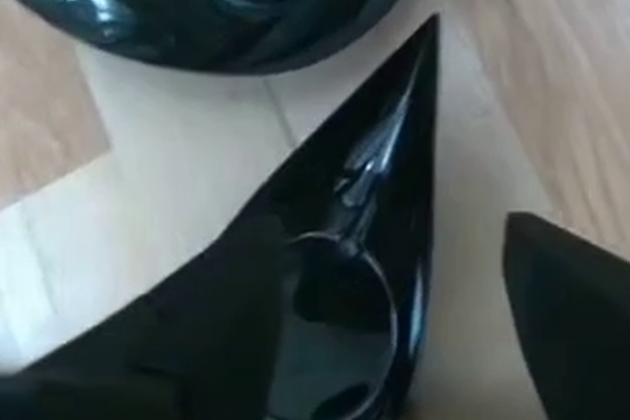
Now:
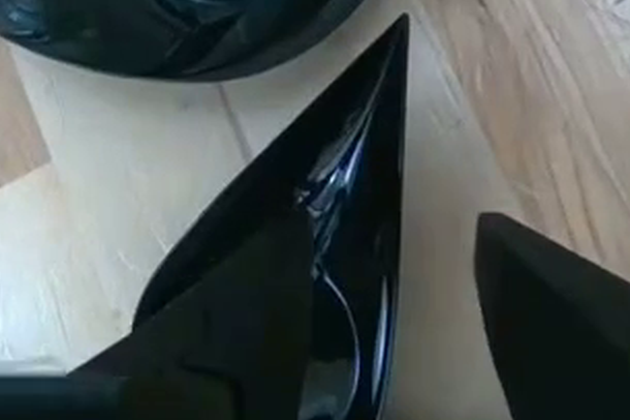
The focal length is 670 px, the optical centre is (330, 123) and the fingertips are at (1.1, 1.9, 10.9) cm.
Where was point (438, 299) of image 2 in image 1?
[469, 277]
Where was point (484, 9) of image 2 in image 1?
[510, 6]
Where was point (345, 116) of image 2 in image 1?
[381, 109]
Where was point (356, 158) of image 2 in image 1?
[391, 147]
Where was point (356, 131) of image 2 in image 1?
[391, 122]
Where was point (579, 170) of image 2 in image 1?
[599, 155]
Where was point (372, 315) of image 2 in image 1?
[408, 290]
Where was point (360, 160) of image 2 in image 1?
[395, 149]
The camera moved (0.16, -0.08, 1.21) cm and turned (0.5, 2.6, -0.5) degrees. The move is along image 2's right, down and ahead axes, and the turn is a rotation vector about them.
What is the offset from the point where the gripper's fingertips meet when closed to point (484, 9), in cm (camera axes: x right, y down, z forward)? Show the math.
In image 1: (510, 6)
Lens distortion: small
Without the rotation = (510, 6) rotated by (-0.5, -2.6, 0.5) degrees = (479, 15)
Parallax in y = 15 - 9 = 6 px, too small to triangulate
Estimated depth ≈ 12.7 cm
Right of the camera = (x - centre x) · depth / focal length = (484 - 330) · 12.7 / 670 = 2.9 cm
Down from the camera = (y - centre y) · depth / focal length = (9 - 123) · 12.7 / 670 = -2.2 cm
Offset = (right, down, depth) - fingertips = (2.9, -2.2, 12.7) - (1.1, 1.9, 10.9) = (1.8, -4.1, 1.8) cm
Would closing now pinch that exact spot? no
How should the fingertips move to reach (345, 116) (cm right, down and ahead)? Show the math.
In image 1: (381, 109)
Lens distortion: small
Without the rotation = (381, 109) rotated by (-0.5, -2.6, 0.5) degrees = (351, 115)
Parallax in x = 351 - 345 = 6 px, too small to triangulate
Estimated depth ≈ 11.5 cm
Right of the camera = (x - centre x) · depth / focal length = (345 - 330) · 11.5 / 670 = 0.3 cm
Down from the camera = (y - centre y) · depth / focal length = (116 - 123) · 11.5 / 670 = -0.1 cm
Offset = (right, down, depth) - fingertips = (0.3, -0.1, 11.5) - (1.1, 1.9, 10.9) = (-0.8, -2.0, 0.6) cm
Would closing now pinch that exact spot? maybe
